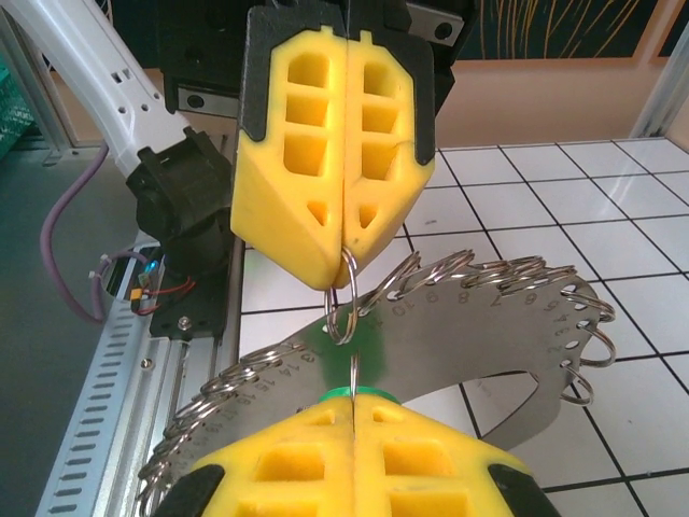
What distance separates the curved silvery plate at 484,324 from the camera?
128 millimetres.
how far away is the spot at 41,133 from the camera in this shot
699 millimetres.
Is the spot at 174,338 or is the spot at 576,256 the farther one from the camera?
The spot at 576,256.
